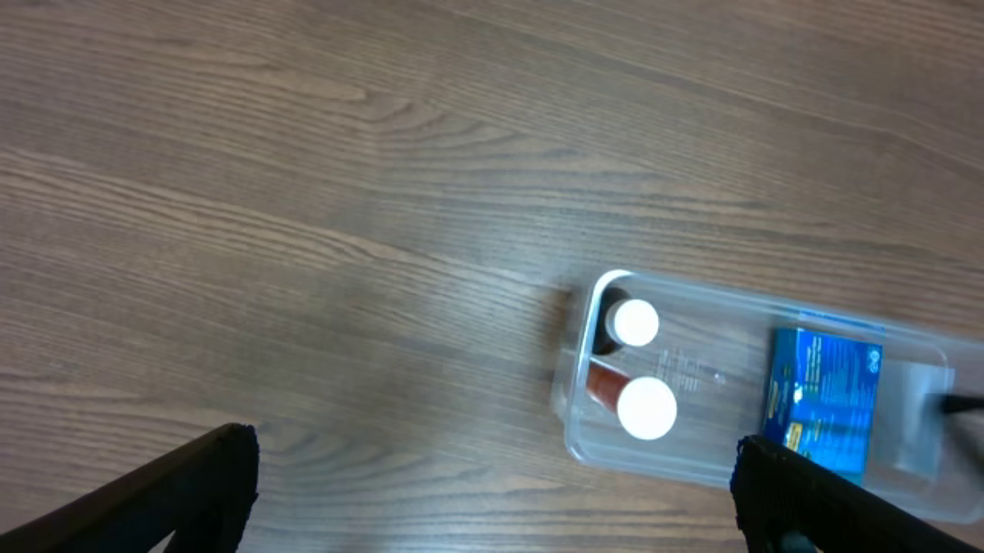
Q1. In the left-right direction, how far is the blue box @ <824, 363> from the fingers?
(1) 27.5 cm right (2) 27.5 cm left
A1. 1

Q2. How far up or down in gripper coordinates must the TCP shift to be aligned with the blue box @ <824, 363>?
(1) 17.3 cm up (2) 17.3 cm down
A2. 2

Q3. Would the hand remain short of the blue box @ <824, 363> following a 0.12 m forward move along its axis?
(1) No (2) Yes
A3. 2

